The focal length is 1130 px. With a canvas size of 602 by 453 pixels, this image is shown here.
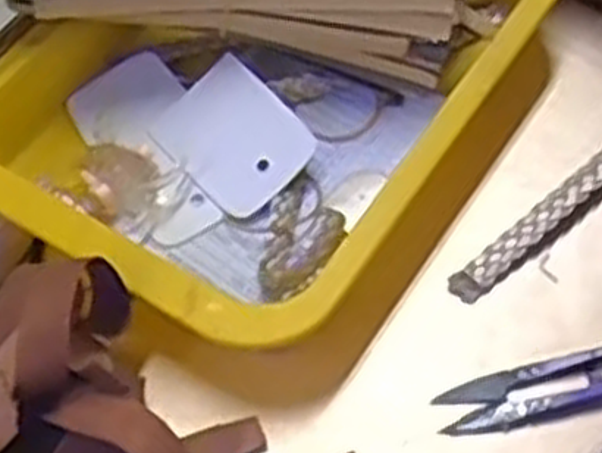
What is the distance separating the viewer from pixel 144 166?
49.6cm

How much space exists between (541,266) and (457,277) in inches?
1.39

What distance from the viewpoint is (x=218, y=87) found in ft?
1.699

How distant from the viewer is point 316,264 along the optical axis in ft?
1.481

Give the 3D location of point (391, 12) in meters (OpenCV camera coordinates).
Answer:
(0.039, -0.093, 0.488)

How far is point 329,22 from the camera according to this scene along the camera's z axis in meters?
0.491

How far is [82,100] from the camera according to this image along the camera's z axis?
53.6cm

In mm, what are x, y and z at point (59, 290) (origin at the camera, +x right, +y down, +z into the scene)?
(-86, 23, 400)

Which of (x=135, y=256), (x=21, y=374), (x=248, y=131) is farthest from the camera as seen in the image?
(x=248, y=131)

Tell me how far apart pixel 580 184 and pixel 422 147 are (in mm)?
71

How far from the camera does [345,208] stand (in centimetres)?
49.1

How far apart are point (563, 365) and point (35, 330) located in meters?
0.200

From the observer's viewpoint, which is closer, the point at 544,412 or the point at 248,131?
the point at 544,412

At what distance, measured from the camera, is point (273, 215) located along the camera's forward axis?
0.484m

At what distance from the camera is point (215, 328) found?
0.422 m

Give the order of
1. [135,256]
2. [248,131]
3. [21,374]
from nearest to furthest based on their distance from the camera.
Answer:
[21,374]
[135,256]
[248,131]

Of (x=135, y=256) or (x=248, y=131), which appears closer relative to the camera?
(x=135, y=256)

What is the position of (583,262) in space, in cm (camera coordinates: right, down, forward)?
(11.7, 1.5, 47.1)

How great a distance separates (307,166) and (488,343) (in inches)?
4.48

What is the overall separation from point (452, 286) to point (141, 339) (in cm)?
13.0

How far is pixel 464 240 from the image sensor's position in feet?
1.560

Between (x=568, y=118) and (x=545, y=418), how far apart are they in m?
0.147
